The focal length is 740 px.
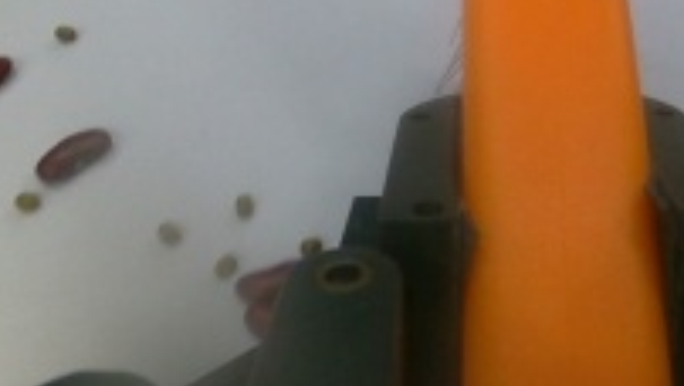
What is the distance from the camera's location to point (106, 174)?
0.190m

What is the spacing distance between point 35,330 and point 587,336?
0.136m

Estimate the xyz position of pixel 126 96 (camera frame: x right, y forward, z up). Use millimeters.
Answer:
(-54, 201, 25)

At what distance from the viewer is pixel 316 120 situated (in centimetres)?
19.3

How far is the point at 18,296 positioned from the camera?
0.583 feet

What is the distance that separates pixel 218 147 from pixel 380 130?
0.041 metres

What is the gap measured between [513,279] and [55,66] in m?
0.166

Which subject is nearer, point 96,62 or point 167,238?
point 167,238

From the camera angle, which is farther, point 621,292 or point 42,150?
point 42,150

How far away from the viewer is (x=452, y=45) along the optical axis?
20.1 centimetres

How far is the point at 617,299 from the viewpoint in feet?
0.235

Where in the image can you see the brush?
[550, 218]

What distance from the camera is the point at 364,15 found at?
0.682 ft

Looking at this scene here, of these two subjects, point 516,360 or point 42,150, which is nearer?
point 516,360

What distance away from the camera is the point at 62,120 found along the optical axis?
199 millimetres

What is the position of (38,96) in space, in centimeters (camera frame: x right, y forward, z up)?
(-7.6, 20.3, 2.5)

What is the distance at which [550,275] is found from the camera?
0.073m

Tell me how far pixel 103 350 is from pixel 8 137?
0.063 metres
